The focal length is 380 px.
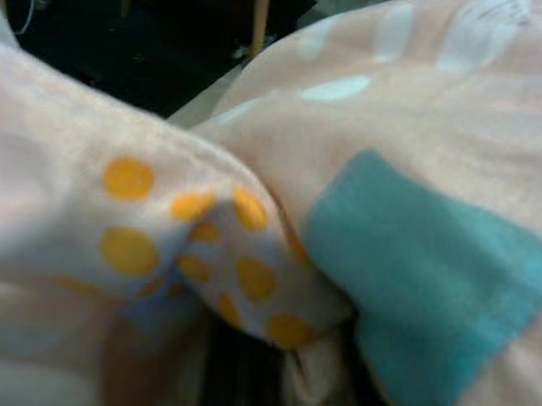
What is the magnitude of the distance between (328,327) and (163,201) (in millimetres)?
35

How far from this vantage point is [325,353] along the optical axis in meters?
0.06

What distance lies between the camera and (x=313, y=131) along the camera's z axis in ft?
0.23

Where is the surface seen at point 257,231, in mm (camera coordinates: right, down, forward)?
(-2, 5, 63)

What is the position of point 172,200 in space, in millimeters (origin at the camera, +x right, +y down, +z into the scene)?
(-16, 0, 62)

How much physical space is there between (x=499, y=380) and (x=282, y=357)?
0.03 m

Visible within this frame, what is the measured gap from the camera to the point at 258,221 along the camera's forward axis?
6.2 cm

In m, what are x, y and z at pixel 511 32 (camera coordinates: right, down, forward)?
(0.049, -0.035, 0.077)

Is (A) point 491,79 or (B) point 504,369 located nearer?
(B) point 504,369

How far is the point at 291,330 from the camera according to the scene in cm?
6.4

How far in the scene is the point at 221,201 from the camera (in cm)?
6.3

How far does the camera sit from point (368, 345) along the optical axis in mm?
61

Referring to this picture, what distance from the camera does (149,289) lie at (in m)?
0.06

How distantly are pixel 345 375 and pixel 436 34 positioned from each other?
0.08 m

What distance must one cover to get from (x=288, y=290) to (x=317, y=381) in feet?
0.05

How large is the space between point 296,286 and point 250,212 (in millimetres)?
15

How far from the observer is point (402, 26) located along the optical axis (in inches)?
3.93

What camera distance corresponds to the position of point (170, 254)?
61mm

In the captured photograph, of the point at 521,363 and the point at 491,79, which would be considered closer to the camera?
the point at 521,363

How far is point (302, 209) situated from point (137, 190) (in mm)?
26
